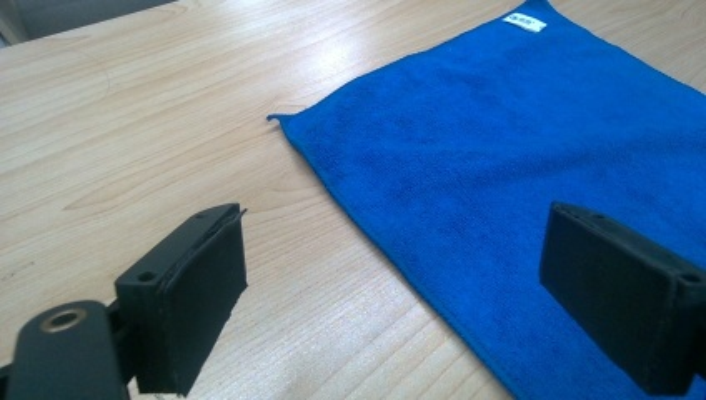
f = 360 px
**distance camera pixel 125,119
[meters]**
Estimated at 0.242 m.

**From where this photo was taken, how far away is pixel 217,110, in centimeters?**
Roughly 25.0 cm.

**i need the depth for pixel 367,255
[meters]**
I'd say 0.194 m.

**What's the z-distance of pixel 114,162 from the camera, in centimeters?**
About 22.1 cm.

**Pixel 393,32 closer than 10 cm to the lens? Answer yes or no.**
No

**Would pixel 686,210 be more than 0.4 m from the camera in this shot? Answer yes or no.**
No

